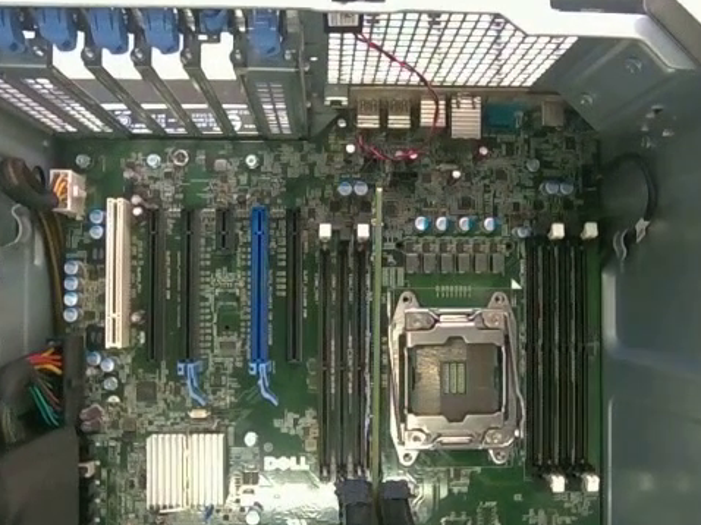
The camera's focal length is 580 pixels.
Prompt: For this image, determine the depth of the spot at pixel (367,250). Use cm. Digits only.
Response: 34.7

Prompt: How far does the spot at pixel (367,250) sit from the spot at pixel (241,122), in cm? Digits only.
Response: 10.2

Prompt: I wonder if the spot at pixel (431,229) is further away from the camera than the spot at pixel (289,62). Yes or no?
Response: yes

Prompt: The spot at pixel (392,296) is how far from the camera, in cm? Digits only.
Response: 34.8

